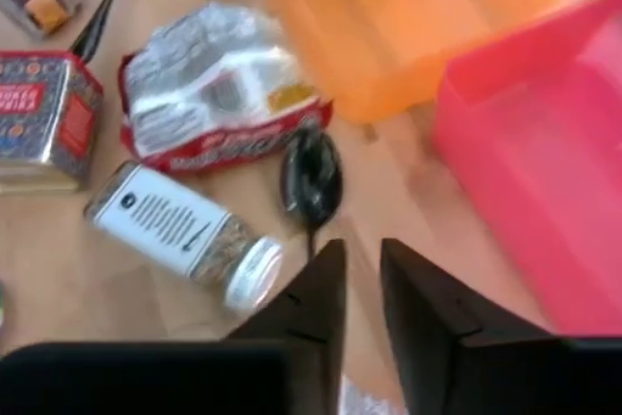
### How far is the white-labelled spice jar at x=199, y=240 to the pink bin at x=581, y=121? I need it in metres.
roughly 0.289 m

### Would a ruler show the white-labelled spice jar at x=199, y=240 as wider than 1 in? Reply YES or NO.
YES

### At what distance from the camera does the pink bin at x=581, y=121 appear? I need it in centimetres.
It's 30.2 cm away.

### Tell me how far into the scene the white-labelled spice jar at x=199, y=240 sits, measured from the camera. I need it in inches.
It's 8.4 in away.

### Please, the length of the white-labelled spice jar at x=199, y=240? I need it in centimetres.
Around 11.1 cm long.

